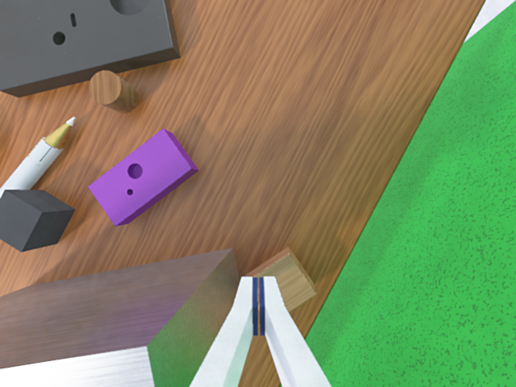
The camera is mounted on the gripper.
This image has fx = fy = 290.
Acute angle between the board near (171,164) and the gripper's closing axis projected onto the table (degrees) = 35°
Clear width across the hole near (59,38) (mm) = 11 mm
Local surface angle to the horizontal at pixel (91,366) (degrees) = 0°
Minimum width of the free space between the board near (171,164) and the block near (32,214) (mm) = 33 mm
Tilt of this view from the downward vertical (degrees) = 5°
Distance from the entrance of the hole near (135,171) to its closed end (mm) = 9 mm
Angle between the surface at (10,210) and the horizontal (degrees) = 0°
